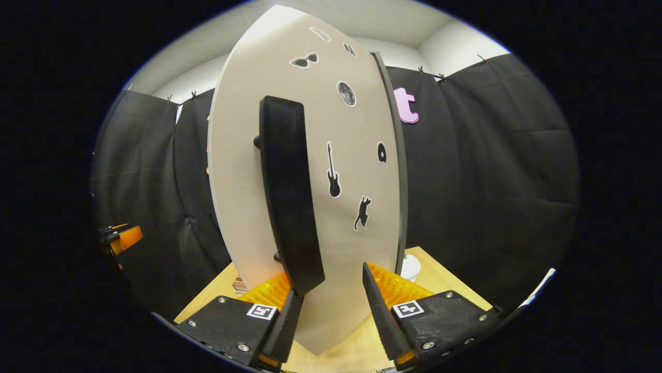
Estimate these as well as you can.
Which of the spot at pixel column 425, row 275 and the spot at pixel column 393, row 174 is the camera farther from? The spot at pixel column 425, row 275
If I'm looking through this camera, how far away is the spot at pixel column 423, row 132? Roughly 866 mm
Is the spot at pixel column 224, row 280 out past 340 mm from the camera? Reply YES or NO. YES
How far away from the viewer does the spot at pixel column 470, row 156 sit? Roughly 777 mm
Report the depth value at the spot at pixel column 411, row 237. Roughly 940 mm
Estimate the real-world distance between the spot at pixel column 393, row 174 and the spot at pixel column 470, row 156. Roughly 912 mm
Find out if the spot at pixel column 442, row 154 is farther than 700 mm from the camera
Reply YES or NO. YES
